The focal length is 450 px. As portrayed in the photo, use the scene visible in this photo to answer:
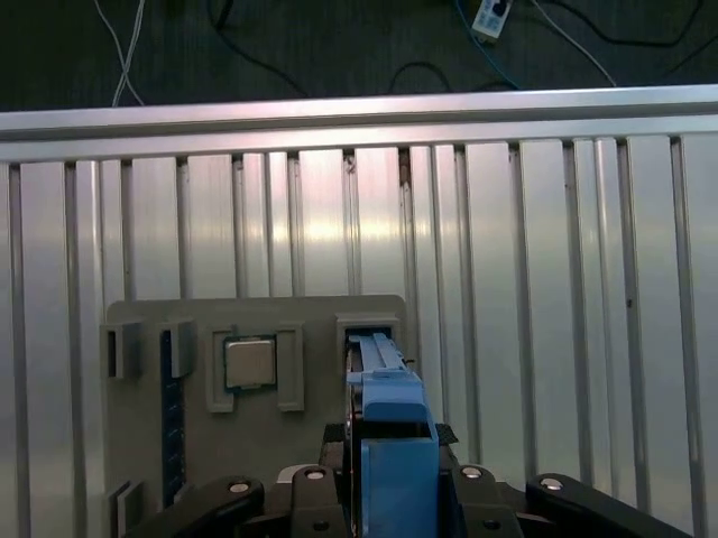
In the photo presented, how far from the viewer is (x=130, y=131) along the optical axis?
320 millimetres

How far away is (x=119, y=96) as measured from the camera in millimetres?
1158

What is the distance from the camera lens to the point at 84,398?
0.313 m

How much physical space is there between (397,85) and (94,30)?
0.814m

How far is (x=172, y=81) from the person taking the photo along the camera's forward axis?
1.158 metres

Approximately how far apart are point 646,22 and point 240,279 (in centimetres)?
141.4

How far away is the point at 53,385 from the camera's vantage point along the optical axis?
0.313 m

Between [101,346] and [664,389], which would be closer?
[101,346]

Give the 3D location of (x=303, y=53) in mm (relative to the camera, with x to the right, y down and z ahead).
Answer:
(-138, -580, 1160)

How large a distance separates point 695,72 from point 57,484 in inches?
62.80

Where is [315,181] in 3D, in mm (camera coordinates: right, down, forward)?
(-29, -67, 320)

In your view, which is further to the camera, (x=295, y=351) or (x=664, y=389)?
(x=664, y=389)

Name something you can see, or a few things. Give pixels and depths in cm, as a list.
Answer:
- disk (387, 409): 12.7 cm

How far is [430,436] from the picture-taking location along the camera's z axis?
124mm

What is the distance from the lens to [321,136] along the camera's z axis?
1.049ft

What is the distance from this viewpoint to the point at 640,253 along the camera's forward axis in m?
0.322

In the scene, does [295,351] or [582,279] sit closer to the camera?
[295,351]

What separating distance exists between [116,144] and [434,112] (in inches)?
9.07
